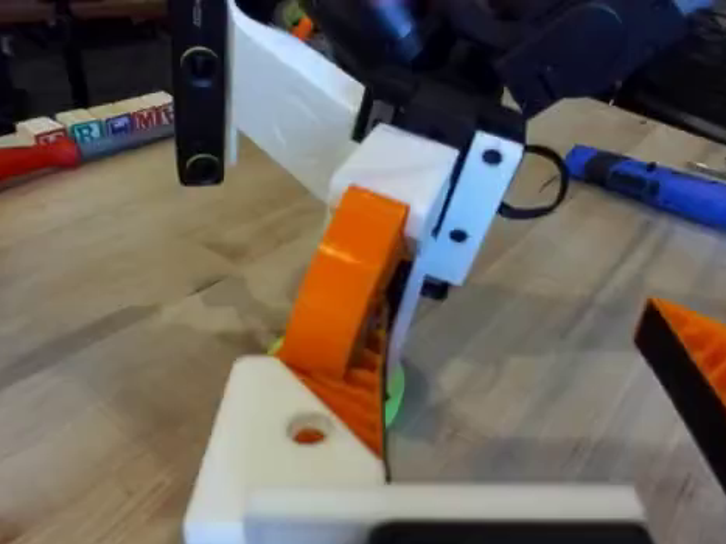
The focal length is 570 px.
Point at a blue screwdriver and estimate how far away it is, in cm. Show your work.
Pixel: (712, 202)
Endpoints: (668, 209), (679, 171)
Size in the image = √((679 - 668)² + (209 - 171)²) = 40 px
True size ≈ 4.2 cm
Distance = focal length × true size / size in the image = 570 × 4.2 / 40 = 59.9 cm
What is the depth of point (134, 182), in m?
0.53
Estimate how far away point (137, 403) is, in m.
0.34
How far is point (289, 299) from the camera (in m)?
0.43
